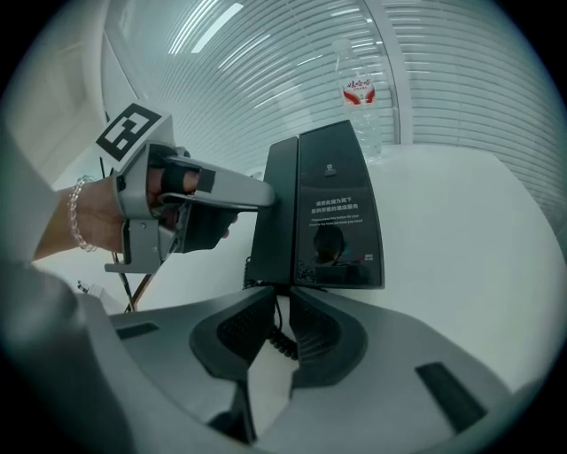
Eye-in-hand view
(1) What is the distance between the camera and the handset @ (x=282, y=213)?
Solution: approx. 5.3 in
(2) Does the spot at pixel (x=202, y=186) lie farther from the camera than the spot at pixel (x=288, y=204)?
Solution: no
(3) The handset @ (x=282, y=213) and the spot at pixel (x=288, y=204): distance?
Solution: approx. 0.4 in
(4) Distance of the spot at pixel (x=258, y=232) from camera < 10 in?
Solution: yes
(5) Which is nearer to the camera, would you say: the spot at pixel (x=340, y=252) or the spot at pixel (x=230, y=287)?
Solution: the spot at pixel (x=340, y=252)
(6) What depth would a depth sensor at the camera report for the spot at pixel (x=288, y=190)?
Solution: approx. 5.6 in
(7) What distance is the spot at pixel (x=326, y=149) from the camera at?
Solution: approx. 5.4 in
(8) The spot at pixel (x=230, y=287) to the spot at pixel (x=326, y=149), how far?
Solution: approx. 9.0 in
